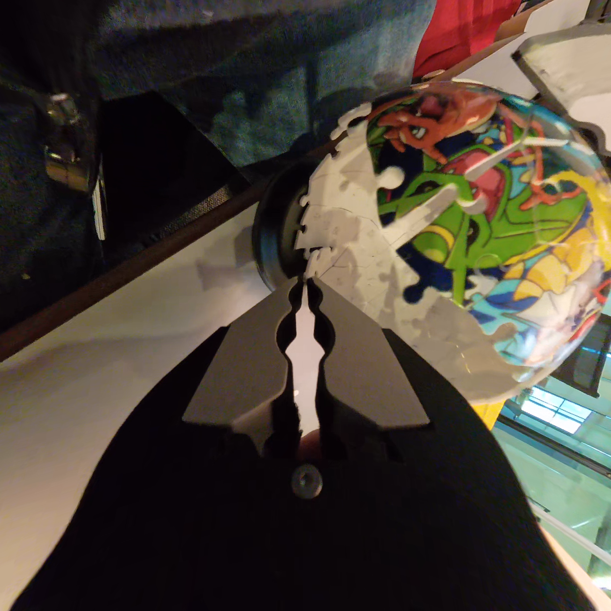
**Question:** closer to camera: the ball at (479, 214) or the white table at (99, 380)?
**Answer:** In the comparison between the ball at (479, 214) and the white table at (99, 380), the closer to the camera is the ball.

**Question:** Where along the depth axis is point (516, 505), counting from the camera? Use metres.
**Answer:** The depth of point (516, 505) is 0.050 meters.

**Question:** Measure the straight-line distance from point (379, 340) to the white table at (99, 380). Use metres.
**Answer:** The segment joining point (379, 340) and the white table at (99, 380) has a length of 0.118 meters.

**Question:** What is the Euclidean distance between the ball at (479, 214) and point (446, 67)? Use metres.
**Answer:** The ball at (479, 214) and point (446, 67) sit about 1.405 meters from each other.

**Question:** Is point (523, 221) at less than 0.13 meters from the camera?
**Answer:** yes

